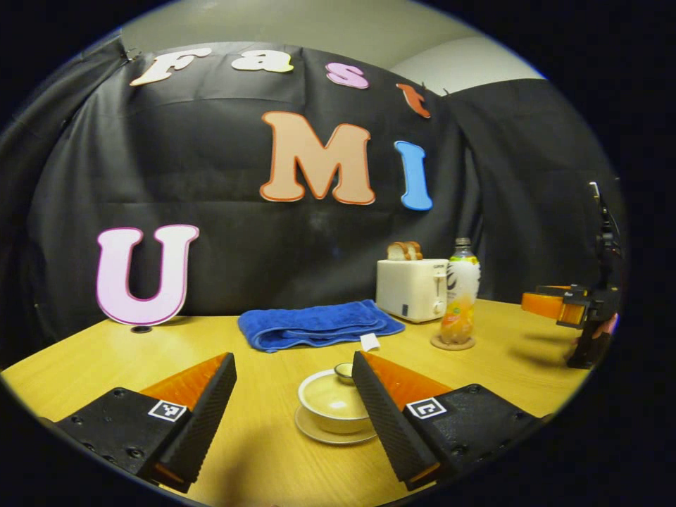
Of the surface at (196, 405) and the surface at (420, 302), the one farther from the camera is the surface at (420, 302).
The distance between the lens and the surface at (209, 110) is 19.9 inches.
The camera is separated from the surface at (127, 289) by 15.8 inches.
